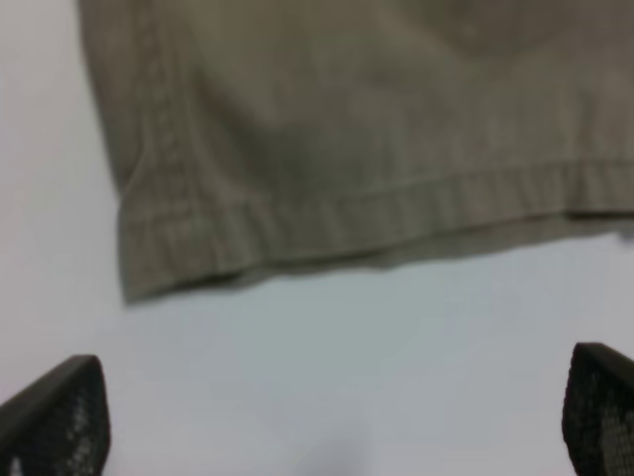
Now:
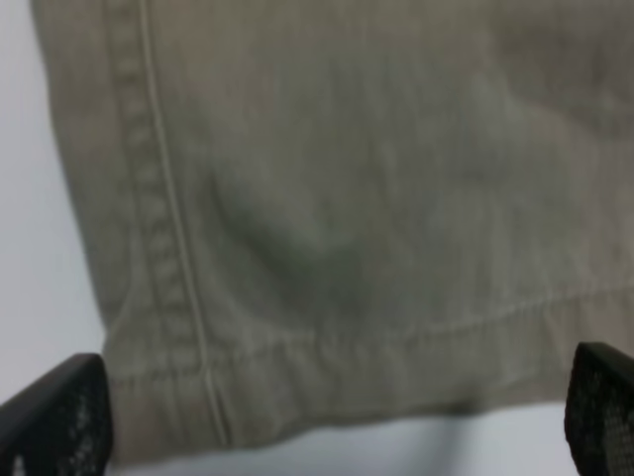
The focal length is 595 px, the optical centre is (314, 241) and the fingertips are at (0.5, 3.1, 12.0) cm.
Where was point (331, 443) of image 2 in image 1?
[287, 286]
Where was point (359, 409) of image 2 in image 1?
[306, 253]
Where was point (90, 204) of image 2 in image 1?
[111, 93]
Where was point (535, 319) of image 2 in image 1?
[433, 192]
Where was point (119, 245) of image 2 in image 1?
[132, 122]
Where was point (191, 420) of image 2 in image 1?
[186, 252]
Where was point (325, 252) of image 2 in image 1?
[279, 129]
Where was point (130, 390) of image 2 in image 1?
[141, 231]
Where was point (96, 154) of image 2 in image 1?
[117, 55]
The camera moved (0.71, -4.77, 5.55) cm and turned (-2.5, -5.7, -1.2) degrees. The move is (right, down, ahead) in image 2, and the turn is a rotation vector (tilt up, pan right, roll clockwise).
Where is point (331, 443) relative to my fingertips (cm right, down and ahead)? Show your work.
Match in image 1: (287, 286)
Lens distortion: small
Corrected for the turn = (287, 286) rotated by (2.5, 5.7, 1.2) degrees = (346, 260)
Parallax in y = 260 - 443 = -183 px
Pixels from centre = 260 - 241 = 19 px
Depth = (focal length * move down - pixels from centre * move ahead) / parallax = (595 * (-4.77) - 19 * 5.55) / (-183) = (-2838.15 - 105.45) / (-183) = -2943.6 / (-183) = 16.1 cm
Right of the camera = (x - centre x) * depth / focal length = (331 - 314) * 16.1 / 595 = 0.5 cm
Down from the camera = (y - centre y) * depth / focal length = (443 - 241) * 16.1 / 595 = 5.5 cm
Offset = (right, down, depth) - fingertips = (0.5, 5.5, 16.1) - (0.5, 3.1, 12.0) = (0.0, 2.4, 4.1) cm
Between the fingers? no
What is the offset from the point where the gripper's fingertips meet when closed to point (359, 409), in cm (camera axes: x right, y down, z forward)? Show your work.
Match in image 1: (306, 253)
Lens distortion: small
Corrected for the turn = (306, 253) rotated by (2.5, 5.7, 1.2) degrees = (365, 227)
Parallax in y = 227 - 409 = -182 px
Pixels from centre = 227 - 241 = -14 px
Depth = (focal length * move down - pixels from centre * move ahead) / parallax = (595 * (-4.77) - (-14) * 5.55) / (-182) = (-2838.15 - (-77.7)) / (-182) = -2760.45 / (-182) = 15.2 cm
Right of the camera = (x - centre x) * depth / focal length = (359 - 314) * 15.2 / 595 = 1.1 cm
Down from the camera = (y - centre y) * depth / focal length = (409 - 241) * 15.2 / 595 = 4.3 cm
Offset = (right, down, depth) - fingertips = (1.1, 4.3, 15.2) - (0.5, 3.1, 12.0) = (0.6, 1.2, 3.2) cm
Between the fingers? no
